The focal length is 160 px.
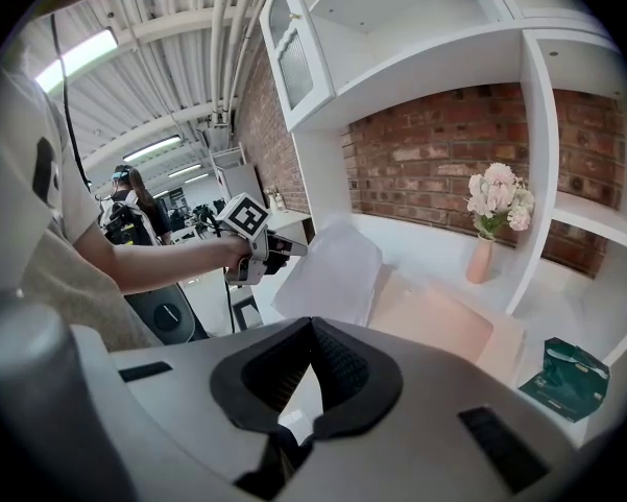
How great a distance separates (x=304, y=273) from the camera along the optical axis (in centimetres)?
36.3

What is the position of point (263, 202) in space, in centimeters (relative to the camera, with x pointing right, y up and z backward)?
(-82.9, 79.0, -246.4)

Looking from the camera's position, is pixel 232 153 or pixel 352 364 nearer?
pixel 352 364

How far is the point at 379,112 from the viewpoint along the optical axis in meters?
0.477

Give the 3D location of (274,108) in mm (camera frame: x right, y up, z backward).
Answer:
(-352, 1297, -1101)

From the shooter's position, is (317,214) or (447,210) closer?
(447,210)

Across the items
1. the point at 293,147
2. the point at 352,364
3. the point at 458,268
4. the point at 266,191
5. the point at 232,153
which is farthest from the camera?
the point at 232,153

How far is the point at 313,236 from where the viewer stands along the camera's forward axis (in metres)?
1.365

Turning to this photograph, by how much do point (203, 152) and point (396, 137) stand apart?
5.234 metres

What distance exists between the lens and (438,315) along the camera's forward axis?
280 mm

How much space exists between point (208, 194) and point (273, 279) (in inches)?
197.56

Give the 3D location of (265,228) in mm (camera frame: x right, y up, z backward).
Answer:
(-87, 41, -276)

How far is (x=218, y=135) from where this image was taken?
108.09 inches

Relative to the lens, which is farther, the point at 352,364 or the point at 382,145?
the point at 382,145

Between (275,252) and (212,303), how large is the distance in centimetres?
206.8

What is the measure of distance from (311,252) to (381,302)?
0.703ft

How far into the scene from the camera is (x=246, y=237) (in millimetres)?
257

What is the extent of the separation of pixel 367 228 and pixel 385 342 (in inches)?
28.00

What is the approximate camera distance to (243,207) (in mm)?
251

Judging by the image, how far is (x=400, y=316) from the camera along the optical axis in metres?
0.315

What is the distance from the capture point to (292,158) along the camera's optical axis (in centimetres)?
124.2

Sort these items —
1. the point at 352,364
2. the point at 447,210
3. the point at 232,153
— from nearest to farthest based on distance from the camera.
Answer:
the point at 352,364 < the point at 447,210 < the point at 232,153

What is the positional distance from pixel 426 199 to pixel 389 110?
376 millimetres
